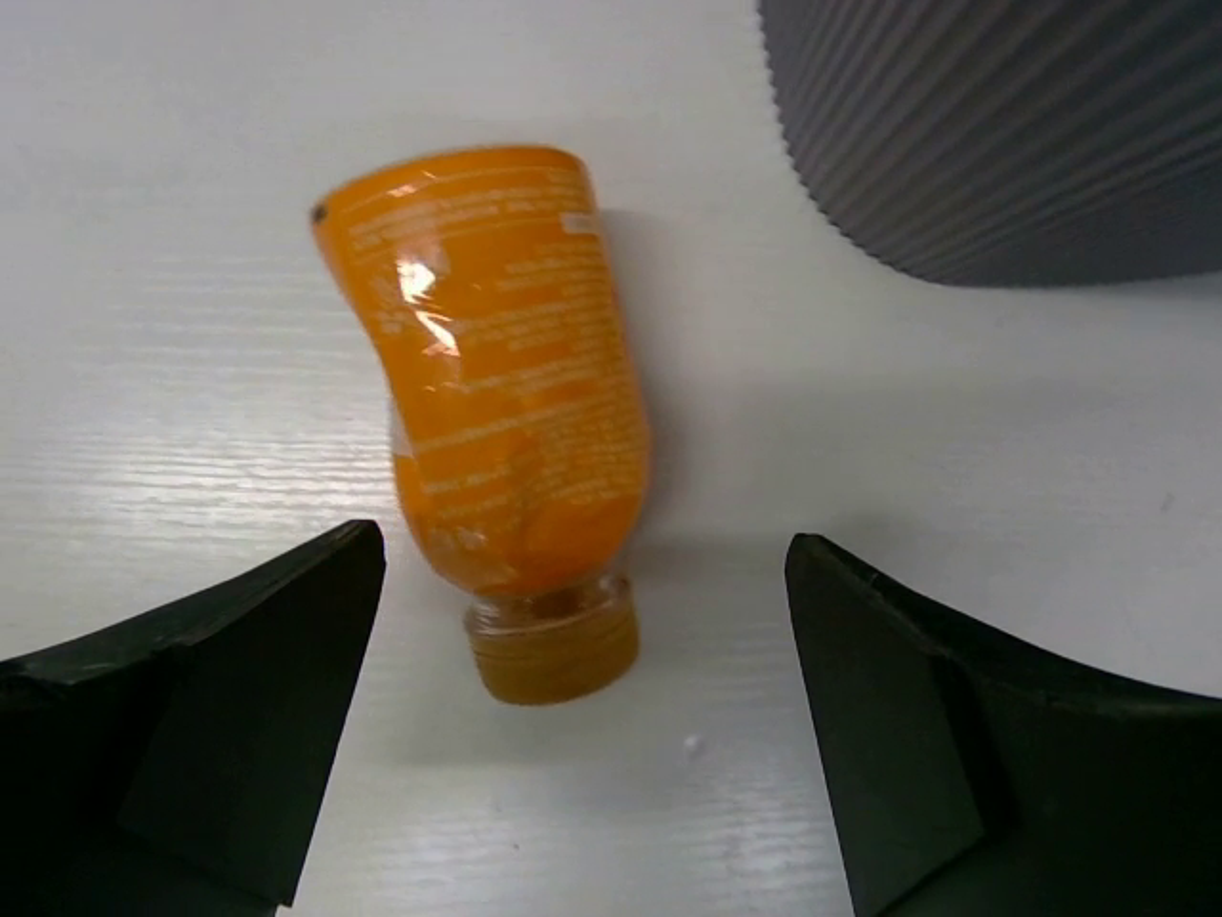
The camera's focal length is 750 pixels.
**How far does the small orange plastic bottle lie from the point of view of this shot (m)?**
0.143 m

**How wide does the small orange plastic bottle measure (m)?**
0.055 m

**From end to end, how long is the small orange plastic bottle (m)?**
0.115 m

